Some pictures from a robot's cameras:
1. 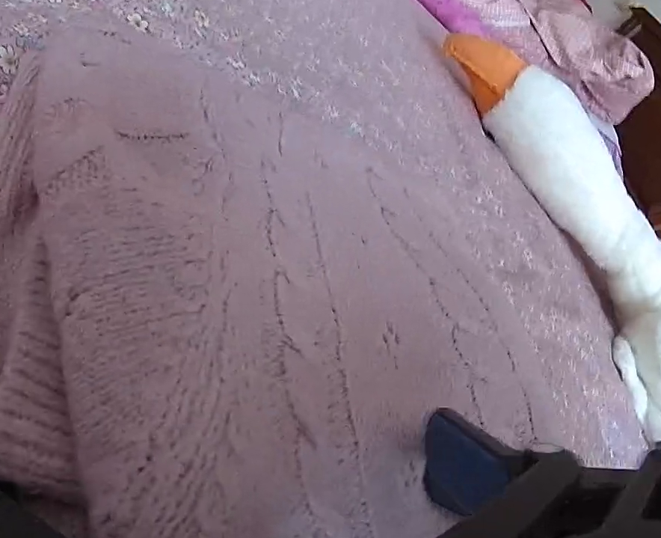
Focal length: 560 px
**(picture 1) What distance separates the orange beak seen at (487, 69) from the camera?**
0.642 m

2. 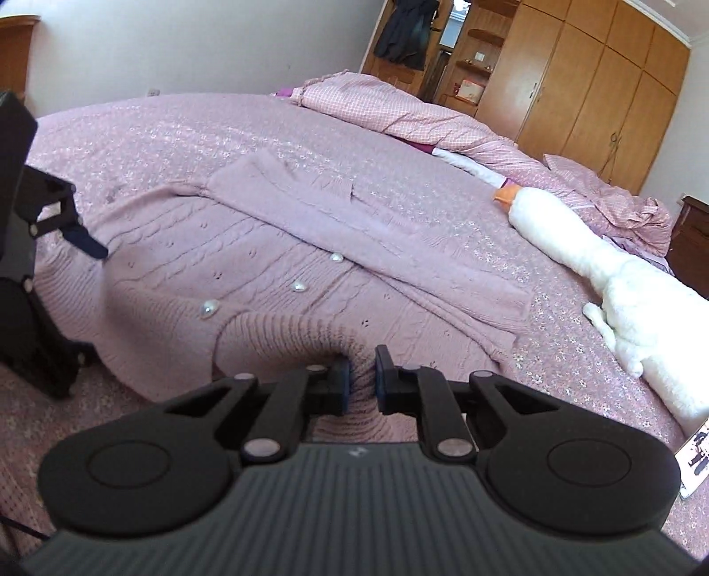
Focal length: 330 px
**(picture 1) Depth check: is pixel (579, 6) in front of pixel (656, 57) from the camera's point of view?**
yes

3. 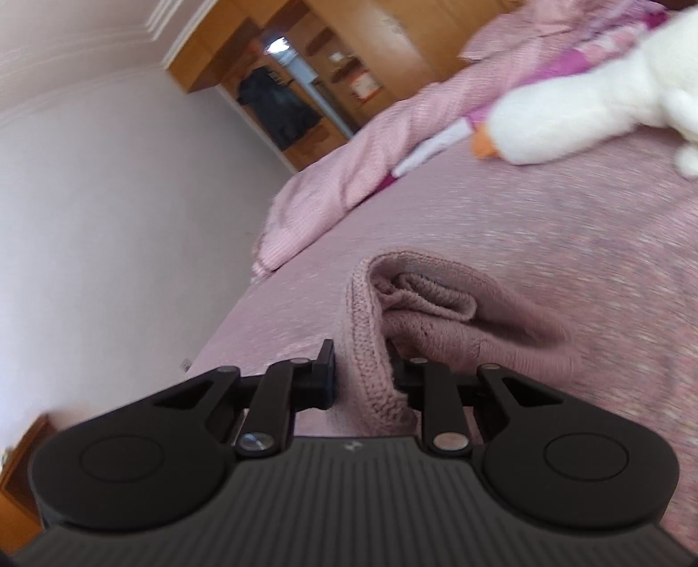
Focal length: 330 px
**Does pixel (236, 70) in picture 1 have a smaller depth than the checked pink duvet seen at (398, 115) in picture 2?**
yes

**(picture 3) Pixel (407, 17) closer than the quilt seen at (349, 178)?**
no

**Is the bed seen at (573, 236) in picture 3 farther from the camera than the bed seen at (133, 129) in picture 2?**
no

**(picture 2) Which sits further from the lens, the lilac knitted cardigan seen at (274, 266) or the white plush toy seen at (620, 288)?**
the white plush toy

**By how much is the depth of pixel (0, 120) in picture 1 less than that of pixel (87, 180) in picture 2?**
0.167 m

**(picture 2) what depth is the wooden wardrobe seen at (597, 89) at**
1.886 m

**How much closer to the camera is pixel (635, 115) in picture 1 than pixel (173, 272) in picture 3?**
0.426 m

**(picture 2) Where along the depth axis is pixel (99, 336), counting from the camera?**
0.172 m

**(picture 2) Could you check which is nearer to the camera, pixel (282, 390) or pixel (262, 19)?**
pixel (282, 390)

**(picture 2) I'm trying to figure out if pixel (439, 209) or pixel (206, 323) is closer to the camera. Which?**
pixel (206, 323)

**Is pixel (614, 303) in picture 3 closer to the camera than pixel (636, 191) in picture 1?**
yes

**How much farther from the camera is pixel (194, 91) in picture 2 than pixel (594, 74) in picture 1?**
0.648 m

